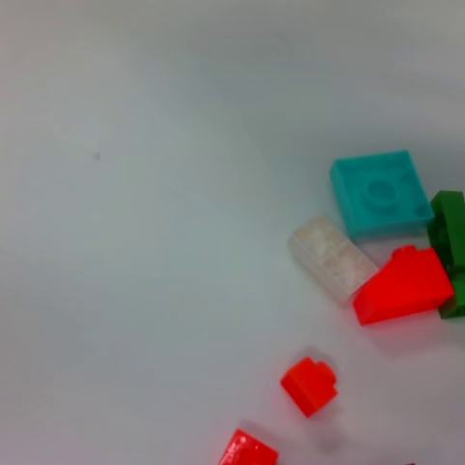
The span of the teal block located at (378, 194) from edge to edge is 34 mm.
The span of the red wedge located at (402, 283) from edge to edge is 23 mm.
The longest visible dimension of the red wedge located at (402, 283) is 33 mm.
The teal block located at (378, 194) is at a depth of 231 mm.
